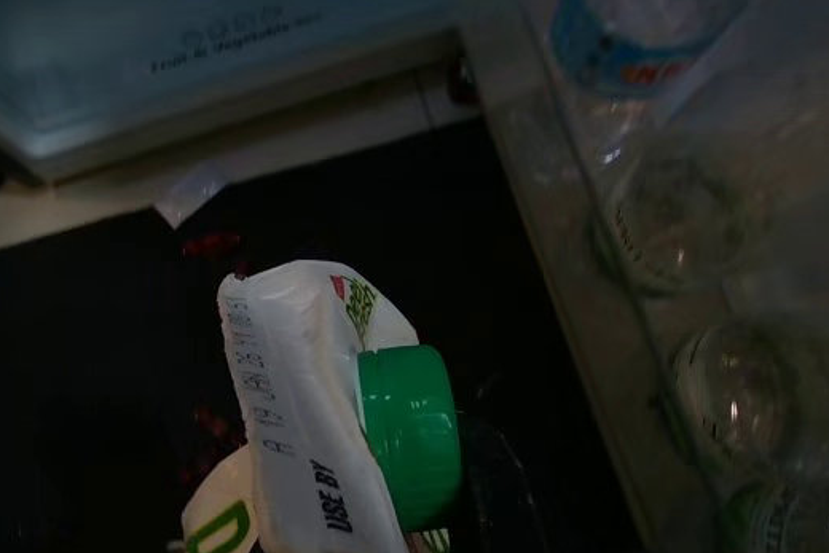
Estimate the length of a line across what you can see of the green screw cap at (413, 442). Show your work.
Real size ~ 2.6 cm
Endpoints: (401, 348), (424, 528)
Size in the image = sqrt((424 - 401)**2 + (528 - 348)**2) = 181 px
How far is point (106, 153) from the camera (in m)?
0.644
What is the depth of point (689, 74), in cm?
22.6
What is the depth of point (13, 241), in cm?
68.5
